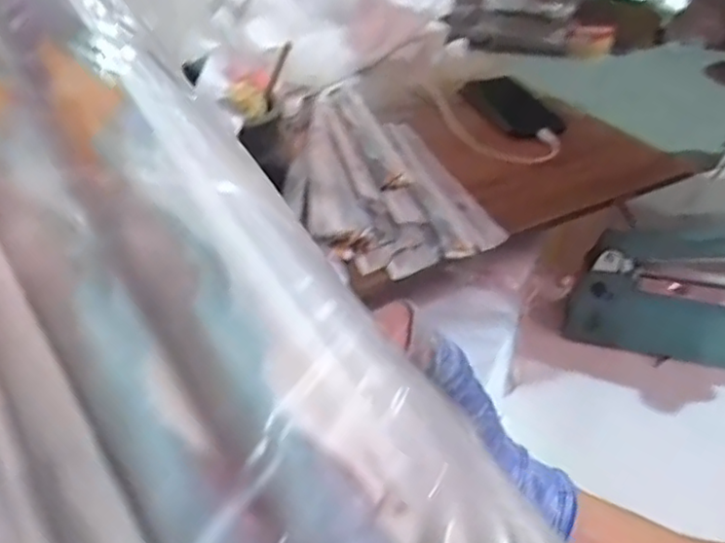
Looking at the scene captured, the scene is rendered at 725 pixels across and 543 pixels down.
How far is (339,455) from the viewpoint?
116 mm

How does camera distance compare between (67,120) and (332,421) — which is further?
(67,120)

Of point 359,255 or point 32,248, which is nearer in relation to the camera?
point 32,248

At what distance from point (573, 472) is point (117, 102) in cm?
62.3

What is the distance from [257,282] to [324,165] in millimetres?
585

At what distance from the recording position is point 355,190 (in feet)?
2.218

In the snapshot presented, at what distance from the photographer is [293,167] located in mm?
727

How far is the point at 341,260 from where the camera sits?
0.616 m

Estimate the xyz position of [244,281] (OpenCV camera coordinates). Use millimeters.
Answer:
(-25, 2, 144)

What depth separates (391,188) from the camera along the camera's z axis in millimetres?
685

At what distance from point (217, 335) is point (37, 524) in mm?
44

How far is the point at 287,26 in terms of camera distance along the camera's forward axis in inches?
68.77

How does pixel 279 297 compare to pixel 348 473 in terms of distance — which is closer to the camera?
pixel 348 473

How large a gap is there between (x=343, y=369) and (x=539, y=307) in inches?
28.82

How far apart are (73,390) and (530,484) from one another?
0.184 metres

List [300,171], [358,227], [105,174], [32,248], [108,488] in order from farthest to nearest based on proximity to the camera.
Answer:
[300,171] > [358,227] > [105,174] > [32,248] > [108,488]

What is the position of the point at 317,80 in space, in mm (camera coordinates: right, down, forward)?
(-119, -504, 1767)

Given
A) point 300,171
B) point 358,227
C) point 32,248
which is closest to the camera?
point 32,248

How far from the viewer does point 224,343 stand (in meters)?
0.127

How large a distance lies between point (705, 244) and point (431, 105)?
0.397 meters

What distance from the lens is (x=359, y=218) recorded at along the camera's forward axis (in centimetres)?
62.8

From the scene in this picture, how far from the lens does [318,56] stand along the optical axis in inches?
69.11

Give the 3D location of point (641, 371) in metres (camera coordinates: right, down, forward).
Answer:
(0.302, 0.108, 0.727)
